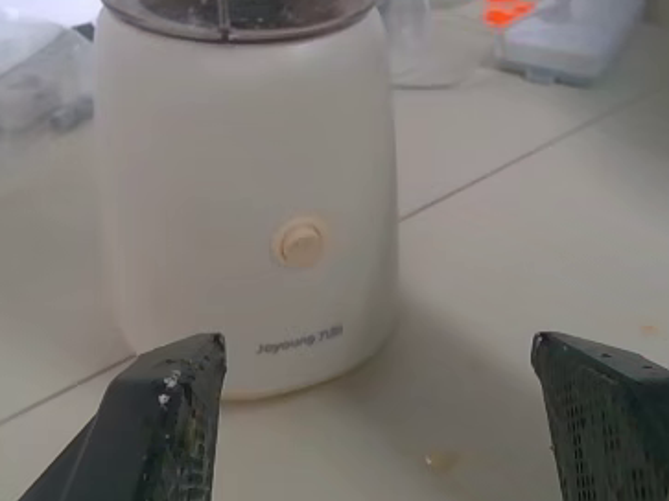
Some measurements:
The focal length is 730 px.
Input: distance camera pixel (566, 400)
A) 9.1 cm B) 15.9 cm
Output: A) 9.1 cm
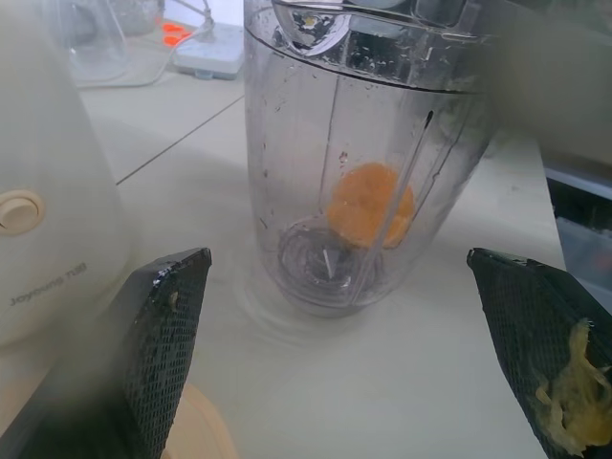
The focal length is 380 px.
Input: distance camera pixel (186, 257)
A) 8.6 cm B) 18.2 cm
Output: A) 8.6 cm
